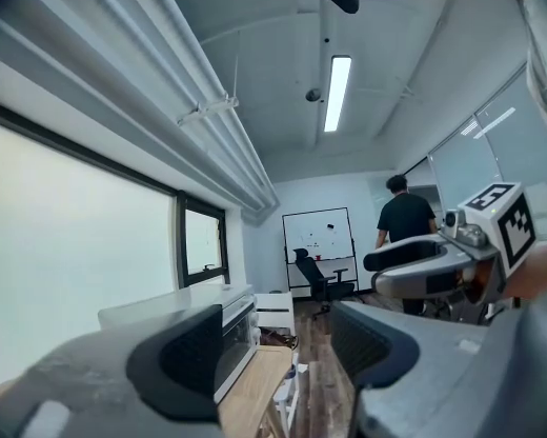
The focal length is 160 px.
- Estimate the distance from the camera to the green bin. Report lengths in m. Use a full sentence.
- This image doesn't seem to have a green bin in it.
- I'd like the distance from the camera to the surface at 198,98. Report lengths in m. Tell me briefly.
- It's about 0.79 m away.
